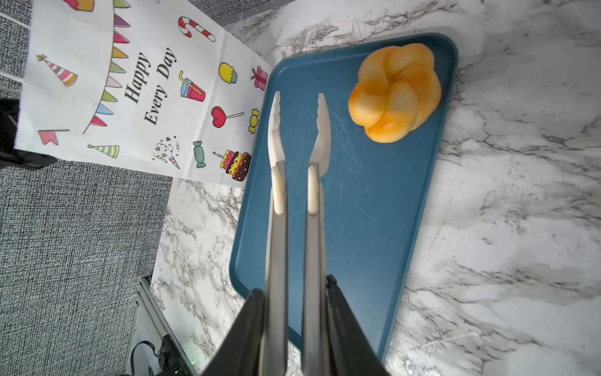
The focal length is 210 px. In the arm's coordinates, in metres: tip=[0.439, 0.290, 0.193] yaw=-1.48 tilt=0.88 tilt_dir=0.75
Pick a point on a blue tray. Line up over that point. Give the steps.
Blue tray: pixel (376, 179)
Spot straight below the gripper: (389, 258)
Gap right in the image ≈ -0.008 m
Gap up in the image ≈ 0.083 m
Image right, in the arm's axes = (cos(yaw), sin(yaw)) = (cos(-1.48), sin(-1.48)) = (0.091, -0.996)
Image up, in the arm's axes = (-sin(yaw), cos(yaw)) = (0.996, 0.091)
Move = gap right × image right + gap up × image up = -0.008 × (0.091, -0.996) + 0.083 × (0.996, 0.091) = (0.082, 0.016) m
New position = tip + move = (0.439, 0.290) + (0.082, 0.016) = (0.521, 0.306) m
Length of the move = √(0.082² + 0.016²) = 0.084 m
Already lined up (within 0.02 m)? 0.084 ≥ 0.02, so no
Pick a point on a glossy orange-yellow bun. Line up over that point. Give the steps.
Glossy orange-yellow bun: pixel (395, 96)
Spot straight below the gripper: (389, 258)
Gap right in the image ≈ 0.027 m
Gap up in the image ≈ 0.151 m
Image right, in the arm's axes = (cos(yaw), sin(yaw)) = (cos(-1.48), sin(-1.48)) = (0.091, -0.996)
Image up, in the arm's axes = (-sin(yaw), cos(yaw)) = (0.996, 0.091)
Move = gap right × image right + gap up × image up = 0.027 × (0.091, -0.996) + 0.151 × (0.996, 0.091) = (0.153, -0.013) m
New position = tip + move = (0.439, 0.290) + (0.153, -0.013) = (0.592, 0.277) m
Length of the move = √(0.153² + (-0.013)²) = 0.154 m
Already lined up (within 0.02 m)? 0.154 ≥ 0.02, so no
